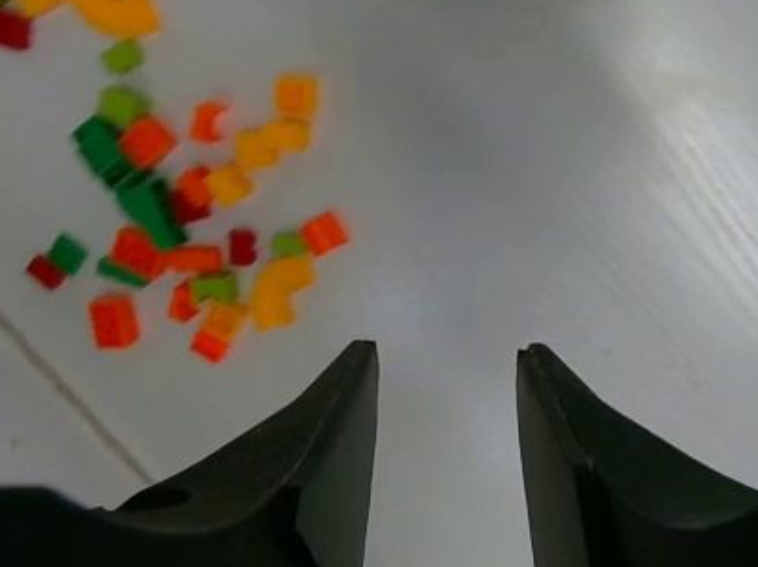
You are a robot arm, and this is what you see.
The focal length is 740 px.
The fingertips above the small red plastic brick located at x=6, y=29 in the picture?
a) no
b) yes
a)
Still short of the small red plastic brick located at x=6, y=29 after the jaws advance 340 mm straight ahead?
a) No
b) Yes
a)
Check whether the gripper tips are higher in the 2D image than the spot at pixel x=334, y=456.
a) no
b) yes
b)
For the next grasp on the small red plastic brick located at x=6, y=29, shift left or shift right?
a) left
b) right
a)
